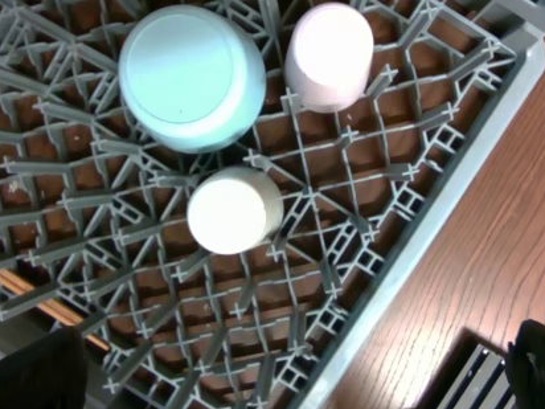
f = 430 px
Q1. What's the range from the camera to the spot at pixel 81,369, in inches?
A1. 3.8

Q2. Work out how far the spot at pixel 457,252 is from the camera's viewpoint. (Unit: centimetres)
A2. 40.9

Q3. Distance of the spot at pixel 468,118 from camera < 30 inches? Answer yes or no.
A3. yes

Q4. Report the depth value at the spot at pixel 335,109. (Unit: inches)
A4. 15.2

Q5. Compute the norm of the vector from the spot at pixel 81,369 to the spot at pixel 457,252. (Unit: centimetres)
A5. 38.4

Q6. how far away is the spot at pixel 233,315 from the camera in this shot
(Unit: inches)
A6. 16.6

